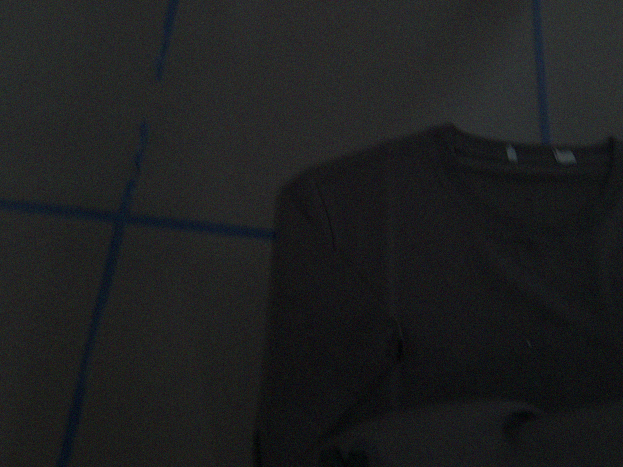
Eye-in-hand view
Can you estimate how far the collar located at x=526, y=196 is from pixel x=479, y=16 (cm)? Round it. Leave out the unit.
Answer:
22
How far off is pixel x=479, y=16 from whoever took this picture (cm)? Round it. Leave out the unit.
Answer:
50
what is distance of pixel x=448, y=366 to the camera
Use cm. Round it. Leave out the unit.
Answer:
39
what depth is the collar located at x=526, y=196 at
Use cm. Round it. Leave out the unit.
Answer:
44
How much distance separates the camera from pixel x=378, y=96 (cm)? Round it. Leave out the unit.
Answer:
46
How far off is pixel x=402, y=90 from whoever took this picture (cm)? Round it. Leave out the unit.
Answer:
47
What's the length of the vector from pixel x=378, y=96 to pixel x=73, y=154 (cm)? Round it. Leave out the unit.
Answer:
30
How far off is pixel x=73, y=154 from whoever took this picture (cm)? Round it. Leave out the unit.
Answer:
43
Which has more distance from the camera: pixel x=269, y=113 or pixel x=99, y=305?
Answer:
pixel x=269, y=113
